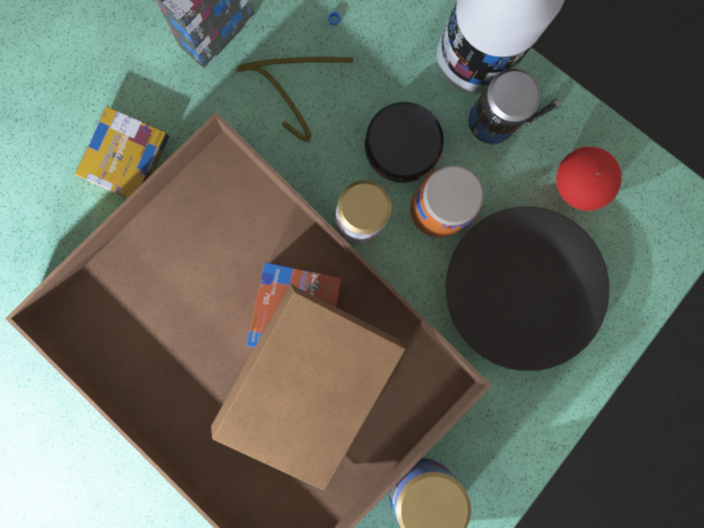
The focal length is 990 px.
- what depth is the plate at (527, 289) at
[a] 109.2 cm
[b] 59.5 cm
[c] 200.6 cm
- a
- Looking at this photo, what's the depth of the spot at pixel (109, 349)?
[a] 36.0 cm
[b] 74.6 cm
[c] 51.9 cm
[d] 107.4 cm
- d
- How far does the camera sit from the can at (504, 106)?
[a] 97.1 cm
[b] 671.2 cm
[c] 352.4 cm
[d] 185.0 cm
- a
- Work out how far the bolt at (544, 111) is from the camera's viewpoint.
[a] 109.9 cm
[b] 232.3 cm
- a
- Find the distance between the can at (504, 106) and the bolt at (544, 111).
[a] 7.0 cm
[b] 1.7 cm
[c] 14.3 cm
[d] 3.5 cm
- c
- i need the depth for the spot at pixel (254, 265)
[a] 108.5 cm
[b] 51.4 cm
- a
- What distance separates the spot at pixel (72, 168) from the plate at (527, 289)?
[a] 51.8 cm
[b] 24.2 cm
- a
